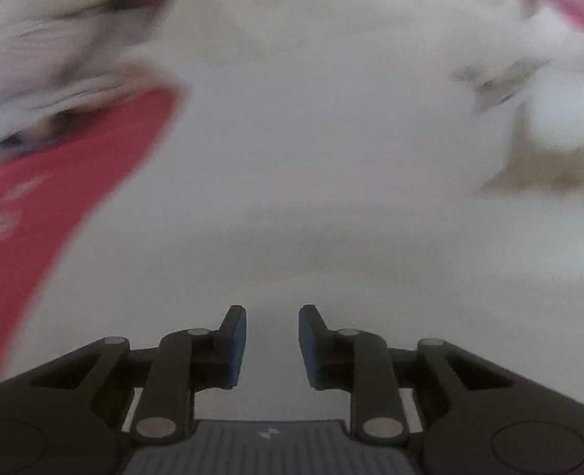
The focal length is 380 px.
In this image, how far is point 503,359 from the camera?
0.461ft

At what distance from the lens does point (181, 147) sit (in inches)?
10.09

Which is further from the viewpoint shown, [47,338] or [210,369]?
[47,338]

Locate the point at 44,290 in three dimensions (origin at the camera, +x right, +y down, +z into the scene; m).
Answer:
(-0.159, 0.036, 0.211)

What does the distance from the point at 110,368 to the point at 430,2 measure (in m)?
0.366

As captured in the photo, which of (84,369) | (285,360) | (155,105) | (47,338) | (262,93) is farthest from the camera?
(155,105)

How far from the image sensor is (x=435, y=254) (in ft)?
0.579

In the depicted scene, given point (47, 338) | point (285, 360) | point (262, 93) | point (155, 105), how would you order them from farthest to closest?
point (155, 105) > point (262, 93) > point (47, 338) > point (285, 360)

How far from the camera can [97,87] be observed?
34.6 centimetres

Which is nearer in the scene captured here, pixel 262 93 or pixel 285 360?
pixel 285 360

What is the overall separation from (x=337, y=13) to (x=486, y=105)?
6.57 inches

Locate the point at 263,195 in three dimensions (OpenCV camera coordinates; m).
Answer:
(-0.016, -0.024, 0.218)

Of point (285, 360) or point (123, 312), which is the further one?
point (123, 312)

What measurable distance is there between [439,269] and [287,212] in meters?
0.086

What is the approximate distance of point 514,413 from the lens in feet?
0.182

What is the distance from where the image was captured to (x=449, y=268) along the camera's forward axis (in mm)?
171

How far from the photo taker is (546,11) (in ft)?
0.825

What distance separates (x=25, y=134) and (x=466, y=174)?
0.440m

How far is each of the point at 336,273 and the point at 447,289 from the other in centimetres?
5.4

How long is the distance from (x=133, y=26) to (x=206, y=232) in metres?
0.346

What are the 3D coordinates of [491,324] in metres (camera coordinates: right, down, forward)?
(0.088, 0.039, 0.151)

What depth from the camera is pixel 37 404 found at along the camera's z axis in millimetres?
53

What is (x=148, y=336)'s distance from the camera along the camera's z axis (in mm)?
184
